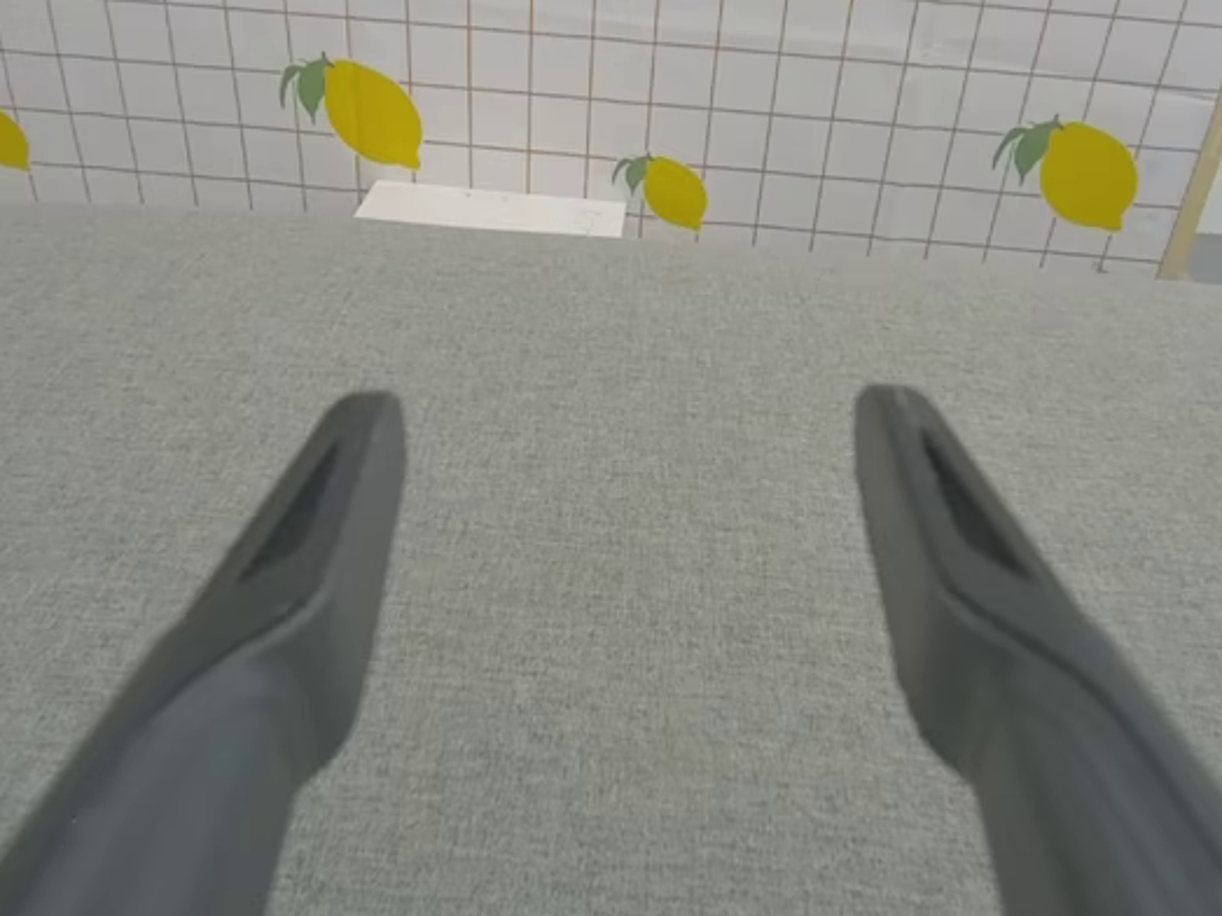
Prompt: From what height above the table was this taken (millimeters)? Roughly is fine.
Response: It's 203 millimeters up.

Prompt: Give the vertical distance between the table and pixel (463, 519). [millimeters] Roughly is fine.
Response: It's 0 millimeters up.

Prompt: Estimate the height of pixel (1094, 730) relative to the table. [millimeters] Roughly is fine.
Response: Its height is 146 millimeters.

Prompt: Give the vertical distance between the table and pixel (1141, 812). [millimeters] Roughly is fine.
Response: It's 147 millimeters up.

